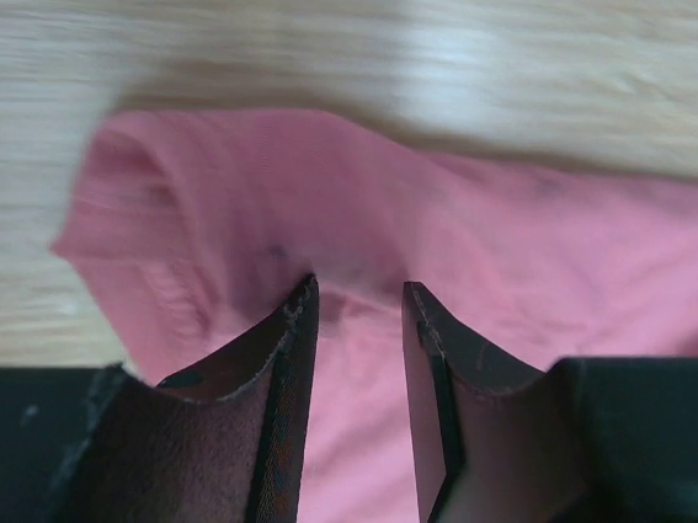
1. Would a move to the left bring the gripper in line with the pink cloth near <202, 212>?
yes
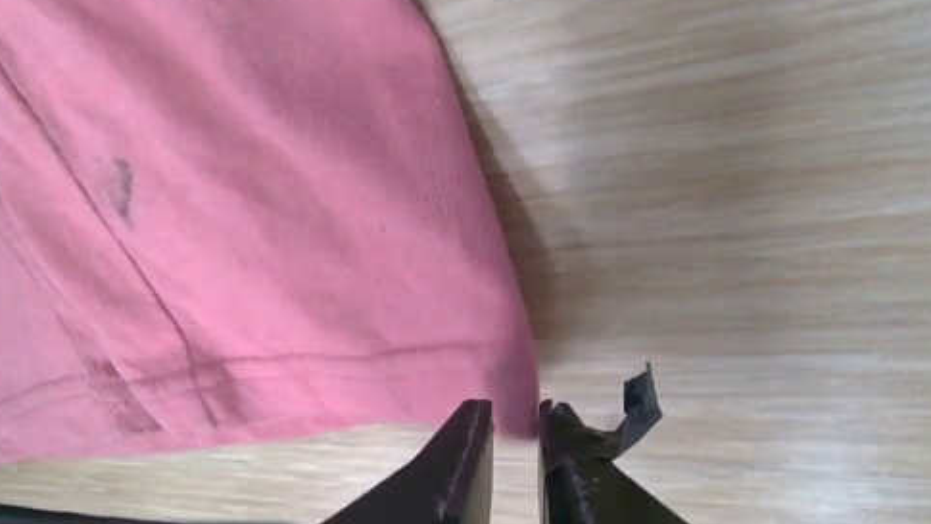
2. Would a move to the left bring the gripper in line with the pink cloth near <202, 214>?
yes
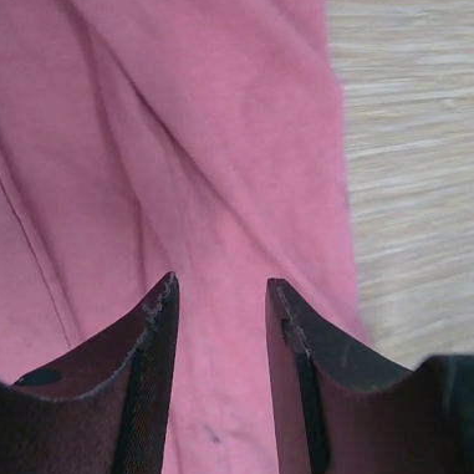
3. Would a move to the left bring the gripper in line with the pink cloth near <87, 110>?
yes
